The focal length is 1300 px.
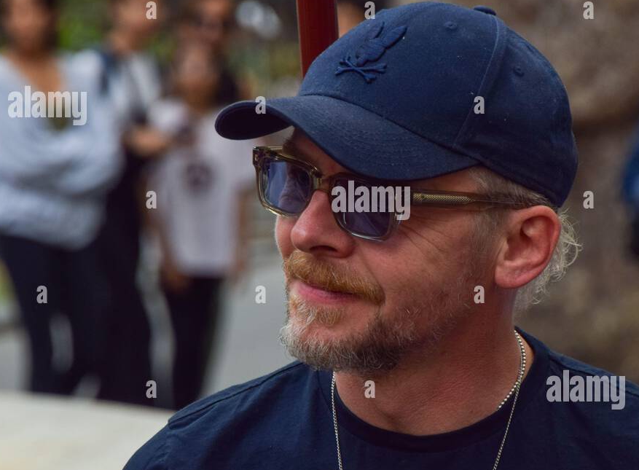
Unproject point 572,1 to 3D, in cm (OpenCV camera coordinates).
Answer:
(116, -107, 592)

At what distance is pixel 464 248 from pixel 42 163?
4286mm

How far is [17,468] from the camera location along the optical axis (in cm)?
536

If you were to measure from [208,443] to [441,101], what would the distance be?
0.61 meters

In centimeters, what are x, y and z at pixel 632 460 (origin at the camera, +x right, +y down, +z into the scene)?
(46, 33, 190)

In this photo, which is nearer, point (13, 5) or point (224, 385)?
point (13, 5)

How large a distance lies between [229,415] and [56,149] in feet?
13.7

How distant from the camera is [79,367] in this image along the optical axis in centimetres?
625

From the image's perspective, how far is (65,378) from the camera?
6240 millimetres

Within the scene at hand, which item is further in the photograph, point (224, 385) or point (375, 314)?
point (224, 385)

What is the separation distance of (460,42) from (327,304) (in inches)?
17.3

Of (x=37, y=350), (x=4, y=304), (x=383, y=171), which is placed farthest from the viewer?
(x=4, y=304)

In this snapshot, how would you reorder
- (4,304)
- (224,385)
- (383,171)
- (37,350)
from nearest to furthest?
(383,171) < (37,350) < (224,385) < (4,304)

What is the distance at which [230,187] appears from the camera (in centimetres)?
623

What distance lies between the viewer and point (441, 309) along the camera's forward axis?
1952 mm

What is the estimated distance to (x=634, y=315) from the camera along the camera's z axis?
599cm

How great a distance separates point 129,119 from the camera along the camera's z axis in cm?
624

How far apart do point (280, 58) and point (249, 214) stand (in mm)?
11657

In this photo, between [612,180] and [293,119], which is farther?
[612,180]

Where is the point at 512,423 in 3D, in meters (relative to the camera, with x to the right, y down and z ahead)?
(0.29, 0.28, 1.93)

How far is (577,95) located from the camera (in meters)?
6.00

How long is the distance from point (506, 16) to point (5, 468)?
2983mm

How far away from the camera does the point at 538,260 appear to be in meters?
2.03
